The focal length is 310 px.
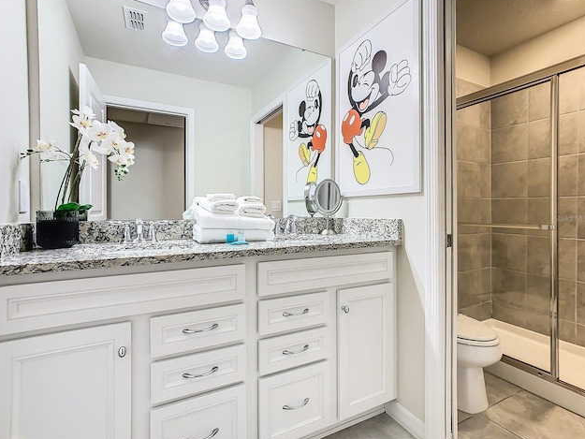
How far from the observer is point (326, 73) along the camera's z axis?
200cm

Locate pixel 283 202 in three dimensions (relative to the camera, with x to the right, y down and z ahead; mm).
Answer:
(-59, -107, 1959)

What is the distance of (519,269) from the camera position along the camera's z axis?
2.50 meters

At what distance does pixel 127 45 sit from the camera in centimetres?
149

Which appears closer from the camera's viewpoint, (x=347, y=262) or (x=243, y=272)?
(x=243, y=272)

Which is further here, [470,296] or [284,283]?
[470,296]

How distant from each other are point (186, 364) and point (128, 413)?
0.69ft

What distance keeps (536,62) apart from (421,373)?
2417mm

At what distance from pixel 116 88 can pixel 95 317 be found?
43.4 inches

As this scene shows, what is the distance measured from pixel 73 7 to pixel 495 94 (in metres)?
2.75

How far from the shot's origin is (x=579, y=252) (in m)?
2.18

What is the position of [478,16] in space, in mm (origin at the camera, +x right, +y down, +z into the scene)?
(1248, -1361, 2077)

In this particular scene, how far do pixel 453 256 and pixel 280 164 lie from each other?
3.65 ft

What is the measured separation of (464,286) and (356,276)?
1617mm

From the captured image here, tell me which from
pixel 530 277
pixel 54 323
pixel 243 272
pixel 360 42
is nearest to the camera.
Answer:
pixel 54 323

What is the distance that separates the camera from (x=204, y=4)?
1.63m

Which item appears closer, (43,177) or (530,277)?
(43,177)

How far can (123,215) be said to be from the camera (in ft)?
4.82

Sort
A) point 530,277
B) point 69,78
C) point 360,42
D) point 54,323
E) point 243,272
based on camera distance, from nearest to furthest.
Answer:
1. point 54,323
2. point 243,272
3. point 69,78
4. point 360,42
5. point 530,277

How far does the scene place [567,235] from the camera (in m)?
2.23

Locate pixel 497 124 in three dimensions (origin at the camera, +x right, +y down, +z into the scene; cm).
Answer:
(168, -78, 255)

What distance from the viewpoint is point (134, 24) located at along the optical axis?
1504 mm

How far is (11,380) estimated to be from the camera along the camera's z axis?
32.6 inches
